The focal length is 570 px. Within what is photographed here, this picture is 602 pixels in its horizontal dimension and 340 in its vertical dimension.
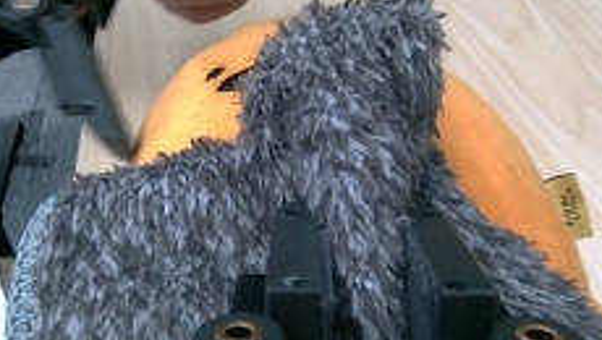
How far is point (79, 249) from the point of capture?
3.79 inches

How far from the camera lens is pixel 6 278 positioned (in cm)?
33.1

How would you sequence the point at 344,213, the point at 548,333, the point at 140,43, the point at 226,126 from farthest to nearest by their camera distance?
1. the point at 140,43
2. the point at 226,126
3. the point at 344,213
4. the point at 548,333

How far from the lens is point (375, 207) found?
0.090 m

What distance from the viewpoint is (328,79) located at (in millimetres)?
103

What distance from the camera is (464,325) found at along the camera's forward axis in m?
0.071

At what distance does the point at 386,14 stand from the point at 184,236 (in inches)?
2.27

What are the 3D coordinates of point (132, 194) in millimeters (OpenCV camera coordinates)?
(-31, 5, 105)

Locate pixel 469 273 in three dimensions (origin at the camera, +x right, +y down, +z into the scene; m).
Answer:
(0.022, 0.014, 0.074)

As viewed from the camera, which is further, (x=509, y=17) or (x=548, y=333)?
(x=509, y=17)

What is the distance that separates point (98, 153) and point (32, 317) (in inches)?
8.50

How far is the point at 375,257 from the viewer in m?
0.086

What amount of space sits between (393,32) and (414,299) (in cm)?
5.2

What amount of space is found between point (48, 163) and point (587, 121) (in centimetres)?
131.1

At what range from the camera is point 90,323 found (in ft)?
0.291

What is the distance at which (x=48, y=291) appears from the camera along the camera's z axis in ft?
0.305

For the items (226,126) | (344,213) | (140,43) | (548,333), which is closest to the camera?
(548,333)

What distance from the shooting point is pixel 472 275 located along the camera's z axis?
0.074 metres

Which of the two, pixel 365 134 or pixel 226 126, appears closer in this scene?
pixel 365 134

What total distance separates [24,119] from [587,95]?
149.1cm

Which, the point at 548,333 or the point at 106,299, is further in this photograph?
the point at 106,299

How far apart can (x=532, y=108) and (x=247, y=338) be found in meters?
0.244

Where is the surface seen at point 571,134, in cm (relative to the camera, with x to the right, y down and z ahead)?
(12.2, -1.6, 25.7)
